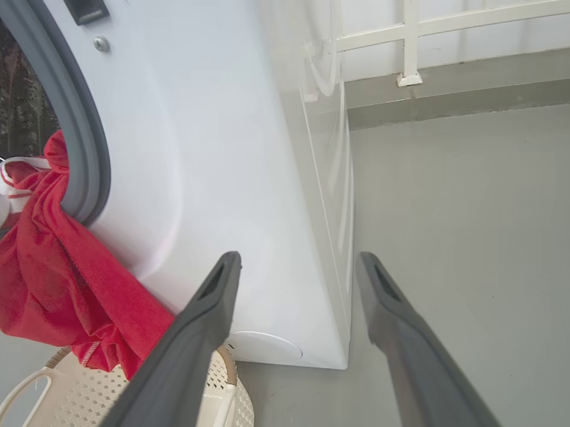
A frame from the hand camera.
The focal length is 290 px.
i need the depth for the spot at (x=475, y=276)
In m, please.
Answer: 0.457m
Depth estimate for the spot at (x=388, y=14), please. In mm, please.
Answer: 806mm
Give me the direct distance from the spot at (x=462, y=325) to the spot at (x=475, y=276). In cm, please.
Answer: 9.2cm
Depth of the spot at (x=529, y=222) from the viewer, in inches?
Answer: 19.8in
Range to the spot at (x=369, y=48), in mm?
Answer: 881mm
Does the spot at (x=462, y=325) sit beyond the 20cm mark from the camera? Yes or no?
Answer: yes
